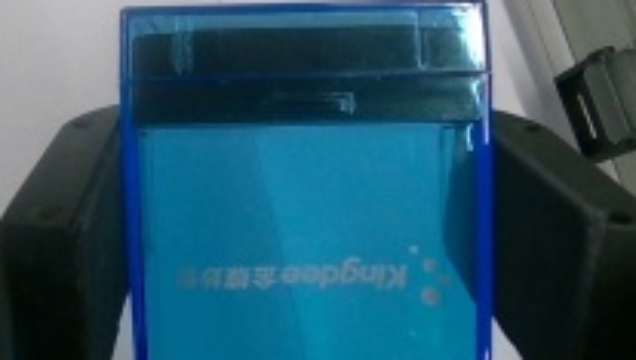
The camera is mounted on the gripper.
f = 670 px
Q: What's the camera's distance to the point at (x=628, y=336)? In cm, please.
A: 7.7
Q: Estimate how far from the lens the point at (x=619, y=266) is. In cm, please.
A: 7.4
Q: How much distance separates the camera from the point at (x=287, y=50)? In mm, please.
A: 80
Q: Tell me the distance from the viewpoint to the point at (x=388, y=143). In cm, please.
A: 8.3
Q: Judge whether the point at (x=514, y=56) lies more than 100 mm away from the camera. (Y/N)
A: Y
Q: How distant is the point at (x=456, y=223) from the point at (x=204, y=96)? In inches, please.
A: 1.3
